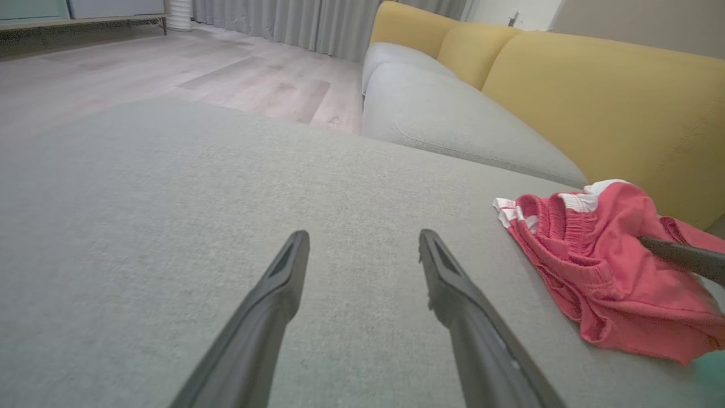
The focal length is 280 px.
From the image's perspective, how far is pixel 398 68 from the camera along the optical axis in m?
1.25

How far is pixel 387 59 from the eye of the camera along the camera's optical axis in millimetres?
1554

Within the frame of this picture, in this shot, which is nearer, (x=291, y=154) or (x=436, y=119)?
(x=291, y=154)

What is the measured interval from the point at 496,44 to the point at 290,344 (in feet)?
5.94

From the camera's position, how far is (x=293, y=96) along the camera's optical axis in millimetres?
1701

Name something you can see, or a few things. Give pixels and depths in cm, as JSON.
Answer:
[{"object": "garment", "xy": [600, 266], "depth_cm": 20.8}, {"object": "grey sofa seat", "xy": [453, 118], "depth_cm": 70.9}]

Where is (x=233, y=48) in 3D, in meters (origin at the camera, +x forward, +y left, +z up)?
(2.389, 1.128, 1.478)

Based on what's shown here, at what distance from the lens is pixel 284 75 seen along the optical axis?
6.682 ft

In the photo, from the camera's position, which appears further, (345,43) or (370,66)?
(345,43)

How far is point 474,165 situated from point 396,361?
1.180 ft

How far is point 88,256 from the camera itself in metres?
0.17

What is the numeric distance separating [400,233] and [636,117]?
0.80 meters

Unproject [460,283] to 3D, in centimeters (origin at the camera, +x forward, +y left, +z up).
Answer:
(8.0, -2.9, -1.9)

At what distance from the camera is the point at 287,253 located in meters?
0.09

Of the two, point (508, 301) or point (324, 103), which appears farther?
point (324, 103)

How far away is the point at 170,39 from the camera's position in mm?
2142

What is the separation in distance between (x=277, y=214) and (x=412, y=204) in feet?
0.44

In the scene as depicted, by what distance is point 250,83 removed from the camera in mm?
1719
